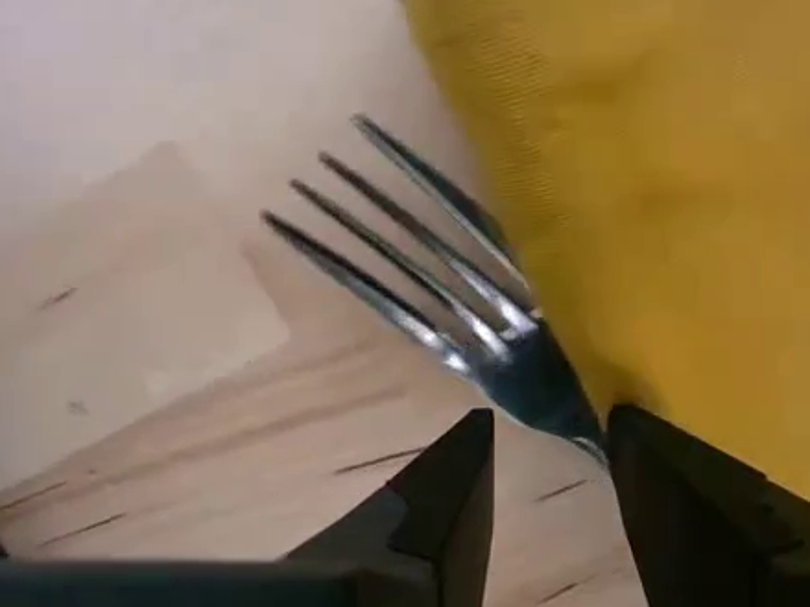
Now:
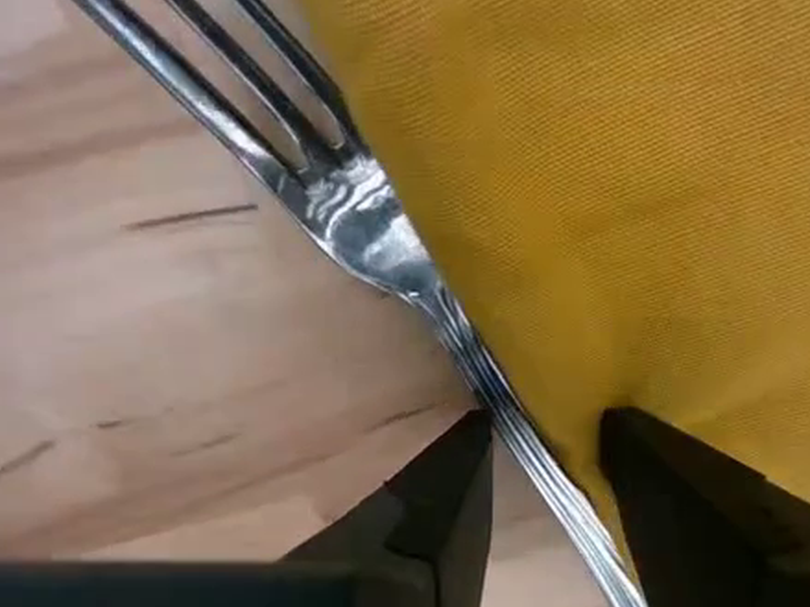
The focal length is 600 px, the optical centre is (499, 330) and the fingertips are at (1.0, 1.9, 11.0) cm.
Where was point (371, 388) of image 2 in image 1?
[549, 566]
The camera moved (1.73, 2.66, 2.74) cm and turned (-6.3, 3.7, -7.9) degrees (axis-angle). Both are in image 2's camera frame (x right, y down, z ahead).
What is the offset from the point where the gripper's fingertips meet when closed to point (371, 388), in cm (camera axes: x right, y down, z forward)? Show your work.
Same point in image 1: (549, 566)
Lens distortion: small
Corrected for the turn = (549, 566) rotated by (6.3, -3.7, 7.9) degrees = (482, 494)
Shift in x = 482 − 371 = 111 px
Pixels from centre = 482 − 499 = -17 px
Depth = (focal length × move right − pixels from centre × move ahead) ÷ shift = (600 × 1.73 − (-17) × 2.74) ÷ 111 = (1038 − (-46.58)) ÷ 111 = 1084.58 ÷ 111 = 9.8 cm
Right of the camera = (x − centre x) × depth ÷ focal length = (371 − 499) × 9.8 ÷ 600 = -2.1 cm
Down from the camera = (y − centre y) × depth ÷ focal length = (388 − 330) × 9.8 ÷ 600 = 0.9 cm
Offset = (right, down, depth) − fingertips = (-2.1, 0.9, 9.8) − (1.0, 1.9, 11.0) = (-3.1, -1.0, -1.2) cm
If I closed now, would that point be between the fingertips? maybe
